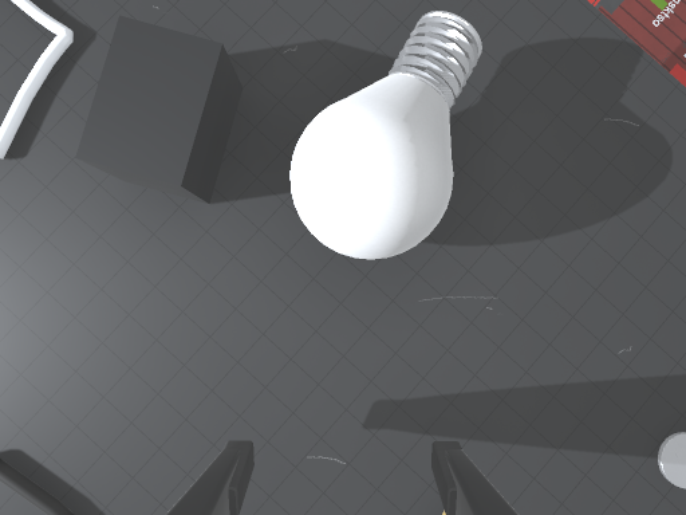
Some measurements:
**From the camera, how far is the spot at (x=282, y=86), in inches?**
6.8 in

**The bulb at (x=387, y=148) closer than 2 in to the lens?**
No

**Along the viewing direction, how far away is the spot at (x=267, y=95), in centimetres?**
17.2 cm

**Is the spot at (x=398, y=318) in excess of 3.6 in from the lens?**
Yes

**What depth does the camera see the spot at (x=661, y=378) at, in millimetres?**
170 mm

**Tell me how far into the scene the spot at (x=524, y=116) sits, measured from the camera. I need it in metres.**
0.175 m

